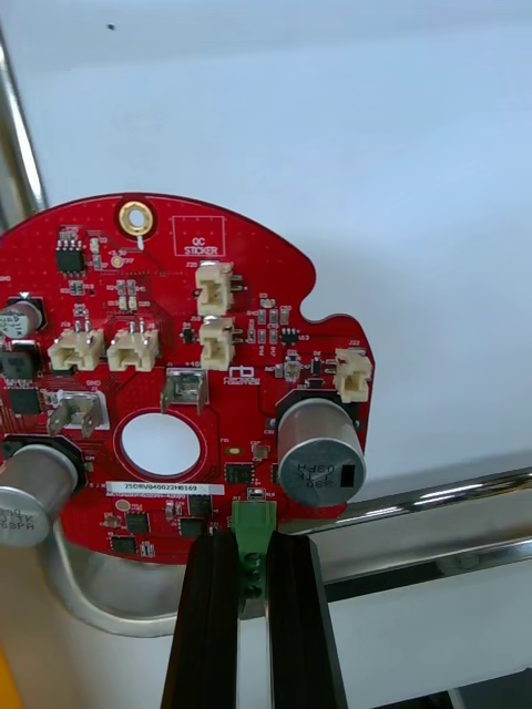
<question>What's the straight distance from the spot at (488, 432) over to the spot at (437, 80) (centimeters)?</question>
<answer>15.0</answer>
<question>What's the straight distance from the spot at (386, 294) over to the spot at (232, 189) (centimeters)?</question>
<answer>7.3</answer>
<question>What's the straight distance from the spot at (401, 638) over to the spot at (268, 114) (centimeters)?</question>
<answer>26.7</answer>
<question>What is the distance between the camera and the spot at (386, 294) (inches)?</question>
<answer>6.9</answer>
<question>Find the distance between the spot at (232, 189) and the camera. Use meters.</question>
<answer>0.157</answer>
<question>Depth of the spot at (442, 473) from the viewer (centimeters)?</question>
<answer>20.4</answer>
